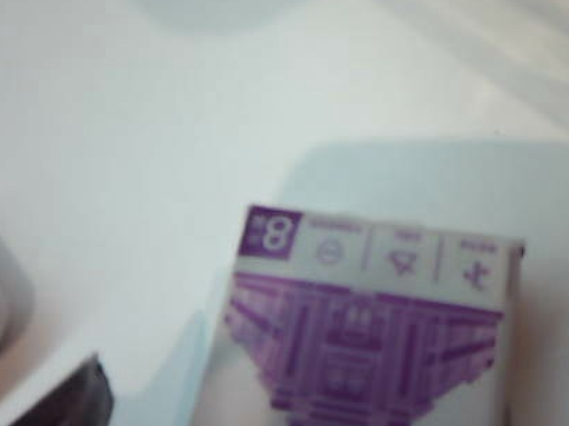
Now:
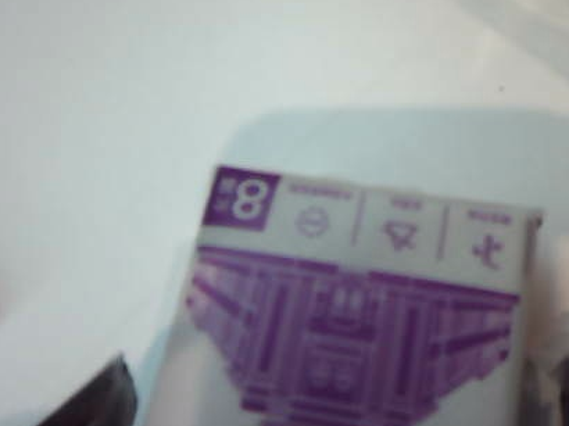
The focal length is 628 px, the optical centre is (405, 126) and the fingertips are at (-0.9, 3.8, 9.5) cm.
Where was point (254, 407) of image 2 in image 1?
[281, 406]
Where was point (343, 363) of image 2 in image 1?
[355, 370]
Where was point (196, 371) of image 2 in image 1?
[233, 377]
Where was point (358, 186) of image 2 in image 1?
[368, 221]
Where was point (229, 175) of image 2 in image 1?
[260, 213]
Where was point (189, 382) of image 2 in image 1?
[228, 385]
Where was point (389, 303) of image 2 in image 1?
[393, 319]
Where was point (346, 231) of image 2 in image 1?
[357, 259]
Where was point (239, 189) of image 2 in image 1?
[268, 225]
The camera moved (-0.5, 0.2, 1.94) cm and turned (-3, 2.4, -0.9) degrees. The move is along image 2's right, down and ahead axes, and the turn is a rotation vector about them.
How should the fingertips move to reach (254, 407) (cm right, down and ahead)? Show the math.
Match in image 1: (281, 406)
Lens distortion: small
With the camera's turn undone = (281, 406) rotated by (3, -2.4, 0.9) degrees = (252, 368)
Parallax in y = 368 − 407 = -39 px
Pixels from centre = 368 − 126 = 242 px
Depth = (focal length × move down − pixels from centre × move ahead) ÷ parallax = (628 × 0.2 − 242 × 1.94) ÷ (-39) = (125.6 − 469.48) ÷ (-39) = -343.88 ÷ (-39) = 8.8 cm
Right of the camera = (x − centre x) × depth ÷ focal length = (254 − 405) × 8.8 ÷ 628 = -2.1 cm
Down from the camera = (y − centre y) × depth ÷ focal length = (407 − 126) × 8.8 ÷ 628 = 3.9 cm
From the fingertips = (right, down, depth) − fingertips = (-2.1, 3.9, 8.8) − (-0.9, 3.8, 9.5) = (-1.2, 0.1, -0.7) cm
Between the fingers? yes
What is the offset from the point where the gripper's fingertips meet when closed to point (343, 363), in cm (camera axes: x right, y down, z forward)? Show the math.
Match in image 1: (355, 370)
Lens distortion: small
With the camera's turn undone = (355, 370) rotated by (3, -2.4, 0.9) degrees = (326, 333)
Parallax in y = 333 − 363 = -30 px
Pixels from centre = 333 − 126 = 207 px
Depth = (focal length × move down − pixels from centre × move ahead) ÷ parallax = (628 × 0.2 − 207 × 1.94) ÷ (-30) = (125.6 − 401.58) ÷ (-30) = -275.98 ÷ (-30) = 9.2 cm
Right of the camera = (x − centre x) × depth ÷ focal length = (343 − 405) × 9.2 ÷ 628 = -0.9 cm
Down from the camera = (y − centre y) × depth ÷ focal length = (363 − 126) × 9.2 ÷ 628 = 3.5 cm
From the fingertips = (right, down, depth) − fingertips = (-0.9, 3.5, 9.2) − (-0.9, 3.8, 9.5) = (0.0, -0.3, -0.3) cm
Between the fingers? yes
